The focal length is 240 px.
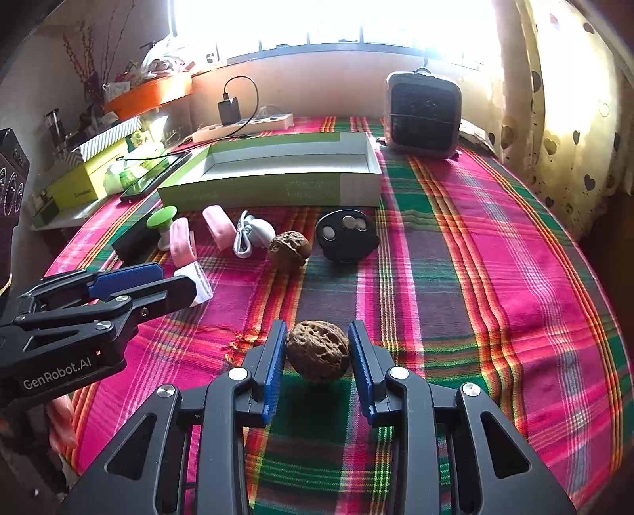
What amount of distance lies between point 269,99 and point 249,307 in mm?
652

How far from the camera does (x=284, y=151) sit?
32.7cm

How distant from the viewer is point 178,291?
119mm

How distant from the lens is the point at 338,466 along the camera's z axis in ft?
0.273

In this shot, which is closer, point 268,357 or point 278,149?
point 268,357

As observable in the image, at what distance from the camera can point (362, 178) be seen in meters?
0.202

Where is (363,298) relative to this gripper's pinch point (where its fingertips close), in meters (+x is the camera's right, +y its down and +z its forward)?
(0.030, -0.016, 0.023)

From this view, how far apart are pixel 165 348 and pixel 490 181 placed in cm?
41.9

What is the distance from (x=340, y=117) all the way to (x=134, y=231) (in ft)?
1.828

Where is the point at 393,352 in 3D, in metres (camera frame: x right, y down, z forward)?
(0.042, 0.047, 0.121)

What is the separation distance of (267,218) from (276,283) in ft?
0.268

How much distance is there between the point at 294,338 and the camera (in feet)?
0.337

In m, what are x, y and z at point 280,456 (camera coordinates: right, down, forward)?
(-0.016, 0.090, 0.088)

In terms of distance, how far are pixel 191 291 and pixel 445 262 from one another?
0.177m

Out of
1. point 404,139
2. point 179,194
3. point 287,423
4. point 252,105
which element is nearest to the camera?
point 287,423

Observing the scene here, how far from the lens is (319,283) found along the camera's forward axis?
0.536 feet

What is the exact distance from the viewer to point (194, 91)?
21.50 inches

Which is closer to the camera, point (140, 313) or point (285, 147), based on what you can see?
point (140, 313)

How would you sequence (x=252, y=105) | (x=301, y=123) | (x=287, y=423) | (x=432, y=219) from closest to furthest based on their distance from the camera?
(x=287, y=423) < (x=432, y=219) < (x=301, y=123) < (x=252, y=105)

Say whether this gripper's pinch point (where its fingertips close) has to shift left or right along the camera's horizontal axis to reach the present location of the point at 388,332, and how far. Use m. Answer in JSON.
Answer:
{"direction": "right", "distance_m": 0.042}

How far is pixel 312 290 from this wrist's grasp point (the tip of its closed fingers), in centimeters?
3.6

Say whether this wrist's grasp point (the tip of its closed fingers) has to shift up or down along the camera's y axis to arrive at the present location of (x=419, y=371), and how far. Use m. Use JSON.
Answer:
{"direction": "down", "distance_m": 0.021}

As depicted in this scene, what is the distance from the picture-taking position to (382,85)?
491mm

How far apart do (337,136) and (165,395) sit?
341 mm

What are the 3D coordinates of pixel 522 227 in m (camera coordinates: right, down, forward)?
(0.229, -0.042, 0.195)

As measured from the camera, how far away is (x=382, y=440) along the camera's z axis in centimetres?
9.0

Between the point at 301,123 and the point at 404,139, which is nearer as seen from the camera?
the point at 404,139
